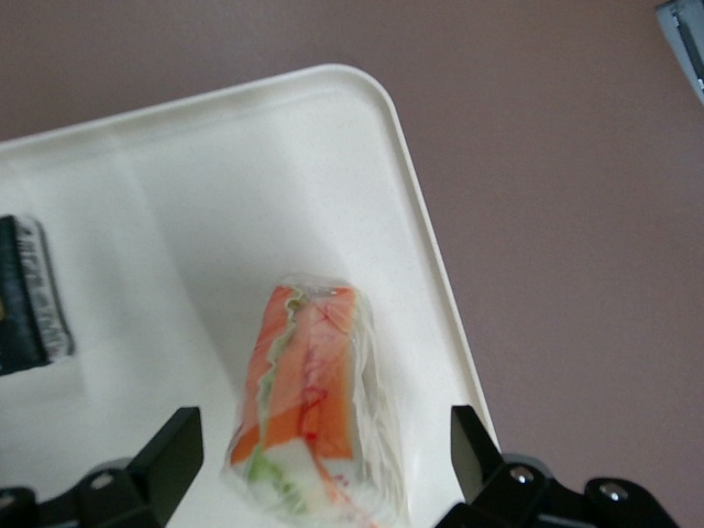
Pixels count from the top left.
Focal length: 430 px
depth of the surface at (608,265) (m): 0.264
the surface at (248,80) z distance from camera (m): 0.241
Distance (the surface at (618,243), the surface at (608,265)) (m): 0.016
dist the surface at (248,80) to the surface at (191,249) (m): 0.101
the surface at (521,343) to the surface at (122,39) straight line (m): 0.287
